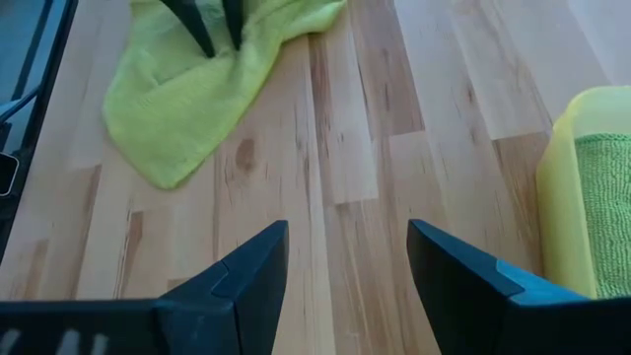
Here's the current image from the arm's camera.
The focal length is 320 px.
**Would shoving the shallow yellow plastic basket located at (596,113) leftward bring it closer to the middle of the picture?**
yes

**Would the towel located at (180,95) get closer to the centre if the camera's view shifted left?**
yes

